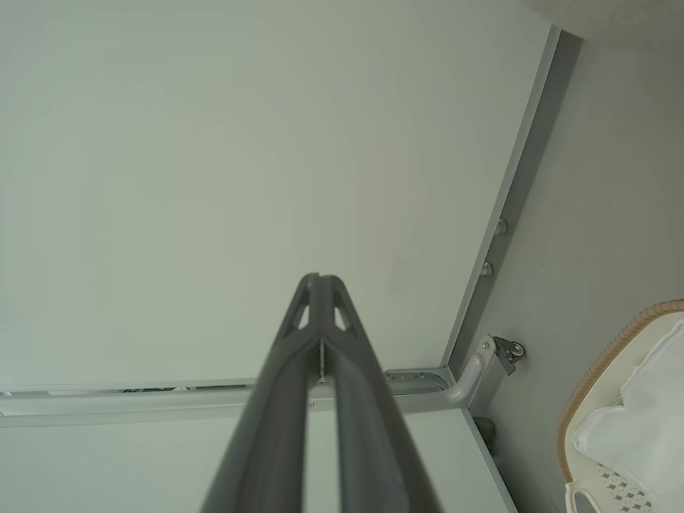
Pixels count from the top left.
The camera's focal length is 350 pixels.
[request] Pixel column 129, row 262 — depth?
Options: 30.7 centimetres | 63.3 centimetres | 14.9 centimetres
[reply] 63.3 centimetres
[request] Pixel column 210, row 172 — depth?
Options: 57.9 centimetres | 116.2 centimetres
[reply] 57.9 centimetres
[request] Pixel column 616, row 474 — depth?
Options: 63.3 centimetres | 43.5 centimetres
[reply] 43.5 centimetres
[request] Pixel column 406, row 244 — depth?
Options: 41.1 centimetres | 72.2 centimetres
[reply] 72.2 centimetres
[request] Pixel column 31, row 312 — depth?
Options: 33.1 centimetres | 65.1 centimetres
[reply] 65.1 centimetres
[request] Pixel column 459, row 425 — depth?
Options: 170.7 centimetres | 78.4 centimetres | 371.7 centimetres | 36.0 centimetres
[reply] 78.4 centimetres
